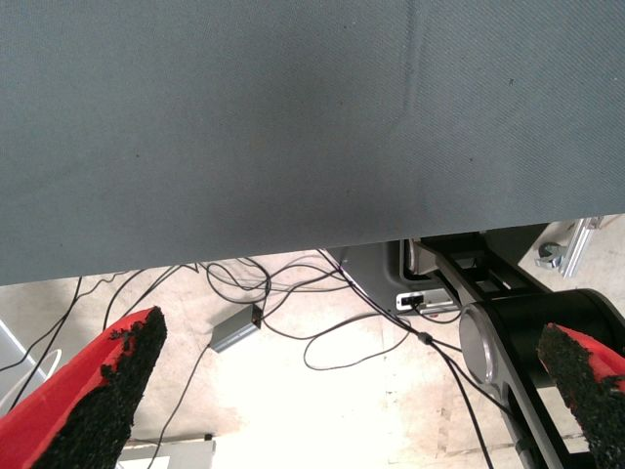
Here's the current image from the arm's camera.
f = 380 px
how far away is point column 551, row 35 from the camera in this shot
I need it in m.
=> 0.16
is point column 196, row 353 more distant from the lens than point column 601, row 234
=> Yes.
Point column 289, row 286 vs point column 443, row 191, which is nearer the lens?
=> point column 443, row 191
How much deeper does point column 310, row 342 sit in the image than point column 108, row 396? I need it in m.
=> 1.45
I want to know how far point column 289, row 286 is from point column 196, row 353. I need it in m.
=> 0.51
